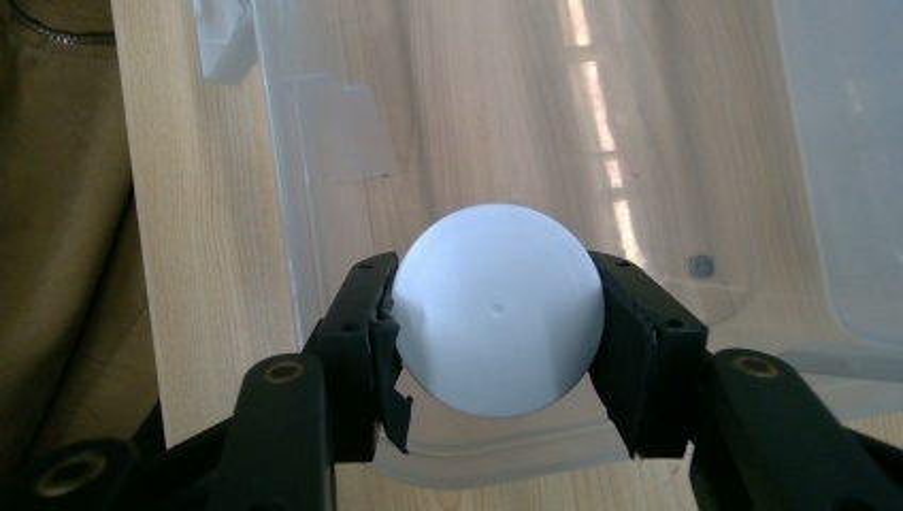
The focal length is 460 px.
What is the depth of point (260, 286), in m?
0.205
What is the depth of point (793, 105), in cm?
21.8
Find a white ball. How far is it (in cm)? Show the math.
Location: (497, 290)
Opposite edges: (498, 205), (498, 416)
Size in pixels = 416 - 205 = 211 px
True size ≈ 4.0 cm
Distance from the camera = focal length × true size / size in pixels = 460 × 4.0 / 211 = 8.7 cm
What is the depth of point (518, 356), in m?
0.085
